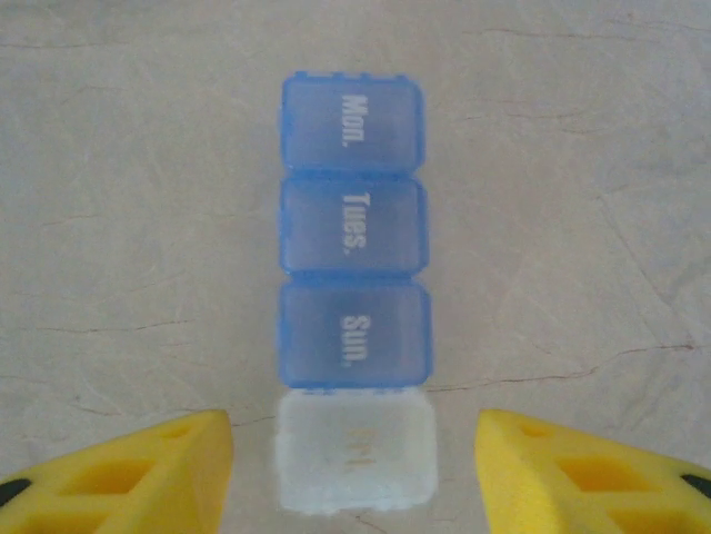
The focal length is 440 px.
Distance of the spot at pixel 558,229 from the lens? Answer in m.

~0.146m.

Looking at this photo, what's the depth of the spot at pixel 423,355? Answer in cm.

~11.8cm.

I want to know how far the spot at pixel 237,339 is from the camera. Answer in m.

~0.131m.

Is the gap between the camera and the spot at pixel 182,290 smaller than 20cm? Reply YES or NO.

YES.

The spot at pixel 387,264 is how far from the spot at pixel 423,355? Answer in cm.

~2.7cm.

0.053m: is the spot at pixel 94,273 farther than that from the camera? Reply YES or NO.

YES.

